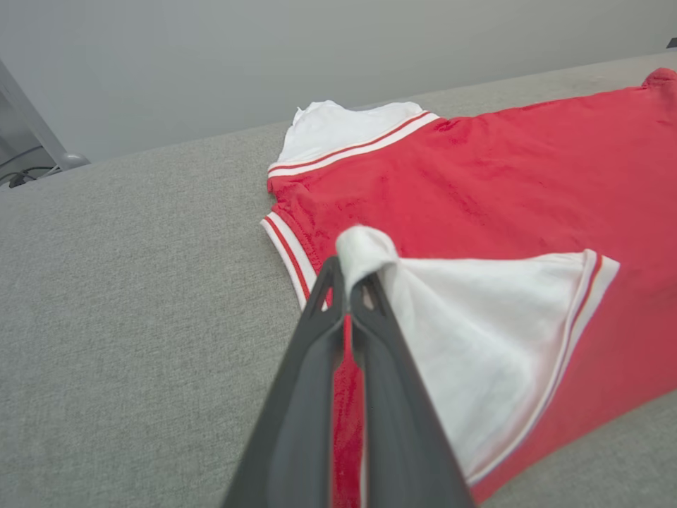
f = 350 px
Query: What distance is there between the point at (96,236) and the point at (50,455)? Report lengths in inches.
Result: 6.1
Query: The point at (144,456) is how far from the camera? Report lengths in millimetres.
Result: 167
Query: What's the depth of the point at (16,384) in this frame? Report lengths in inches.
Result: 7.6
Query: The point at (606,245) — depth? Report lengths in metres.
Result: 0.221
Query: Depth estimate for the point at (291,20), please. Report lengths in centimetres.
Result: 47.3
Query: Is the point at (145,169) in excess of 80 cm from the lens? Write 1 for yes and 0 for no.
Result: 0
